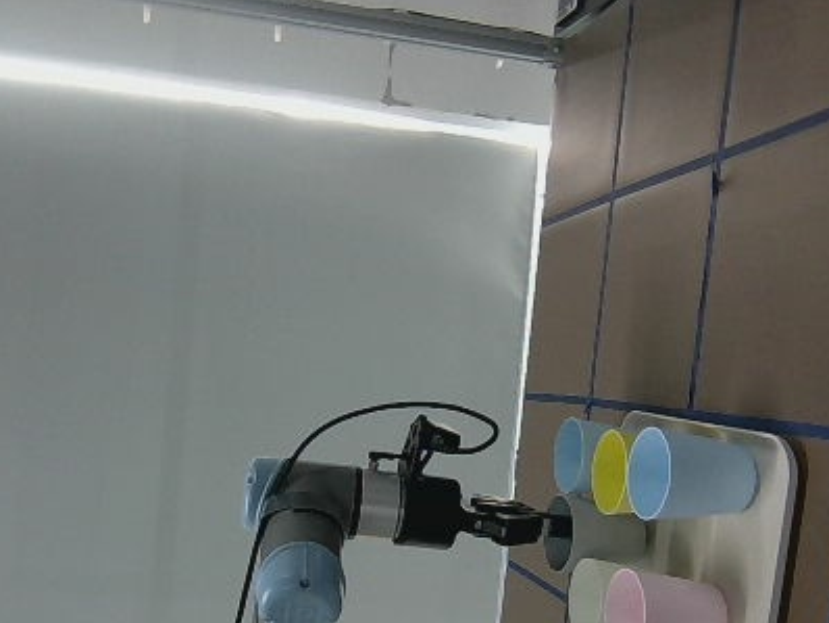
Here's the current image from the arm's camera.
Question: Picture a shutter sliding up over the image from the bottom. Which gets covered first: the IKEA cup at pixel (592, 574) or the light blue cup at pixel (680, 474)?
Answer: the IKEA cup

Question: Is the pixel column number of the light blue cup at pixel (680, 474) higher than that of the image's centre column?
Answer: yes

